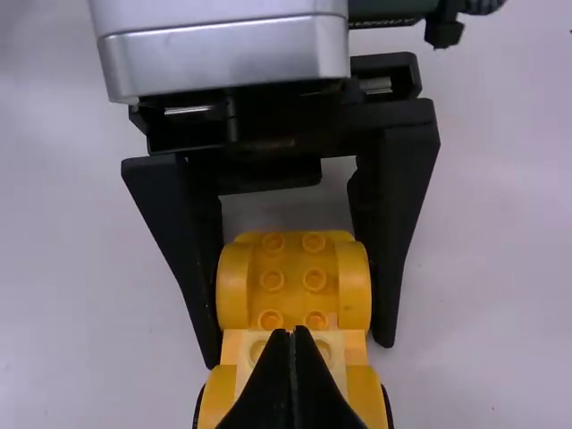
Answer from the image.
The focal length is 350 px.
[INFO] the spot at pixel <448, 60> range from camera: 24.0 centimetres
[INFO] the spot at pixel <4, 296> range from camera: 15.8 centimetres
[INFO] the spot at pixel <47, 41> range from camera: 27.9 centimetres
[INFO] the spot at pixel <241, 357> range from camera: 11.6 centimetres
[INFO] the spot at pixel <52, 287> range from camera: 15.9 centimetres
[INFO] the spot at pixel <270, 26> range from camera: 5.7 centimetres
